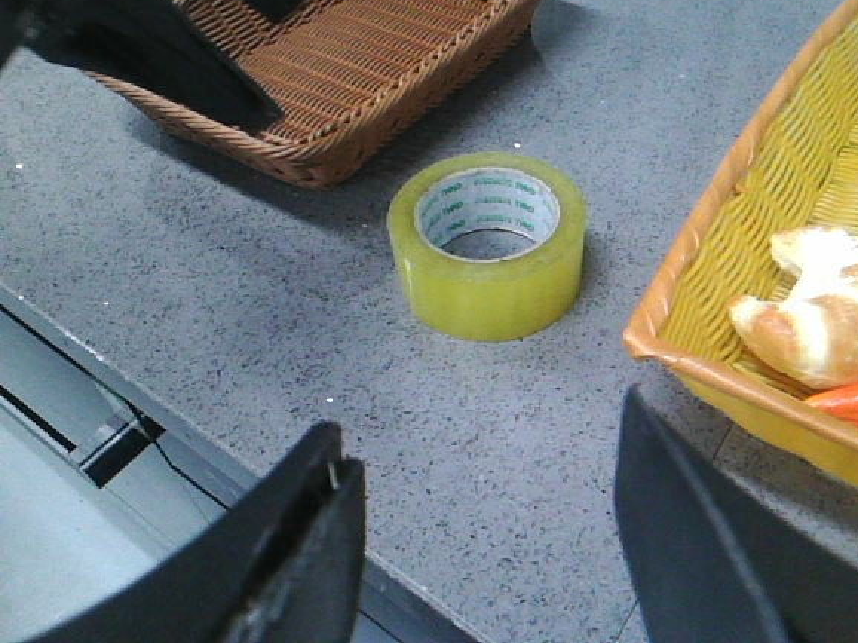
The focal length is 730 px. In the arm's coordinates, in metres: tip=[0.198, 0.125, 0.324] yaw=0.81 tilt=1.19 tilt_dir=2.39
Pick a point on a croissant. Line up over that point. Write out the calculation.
Croissant: pixel (855, 320)
Where the gripper would land: below the image
Offset right in the image ≈ 0.160 m
Offset up in the image ≈ 0.163 m
Image right, in the arm's axes = (cos(yaw), sin(yaw)) = (cos(0.81), sin(0.81)) = (0.689, 0.724)
Image up, in the arm's axes = (-sin(yaw), cos(yaw)) = (-0.724, 0.689)
Move = offset right · image right + offset up · image up = 0.160 · (0.689, 0.724) + 0.163 · (-0.724, 0.689) = (-0.008, 0.228) m
New position = tip + move = (0.198, 0.125) + (-0.008, 0.228) = (0.190, 0.353) m
Distance to move = √((-0.008)² + 0.228²) = 0.228 m
Lined up already (within 0.02 m)? 0.228 ≥ 0.02, so no
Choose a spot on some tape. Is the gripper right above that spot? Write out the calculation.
Tape: pixel (486, 300)
Where the gripper would land: below the image
Offset right in the image ≈ -0.004 m
Offset up in the image ≈ 0.207 m
Image right, in the arm's axes = (cos(yaw), sin(yaw)) = (cos(0.81), sin(0.81)) = (0.689, 0.724)
Image up, in the arm's axes = (-sin(yaw), cos(yaw)) = (-0.724, 0.689)
Move = offset right · image right + offset up · image up = -0.004 · (0.689, 0.724) + 0.207 · (-0.724, 0.689) = (-0.153, 0.140) m
New position = tip + move = (0.198, 0.125) + (-0.153, 0.140) = (0.045, 0.265) m
Distance to move = √((-0.153)² + 0.140²) = 0.207 m
Lined up (within 0.02 m)? 0.207 ≥ 0.02, so no
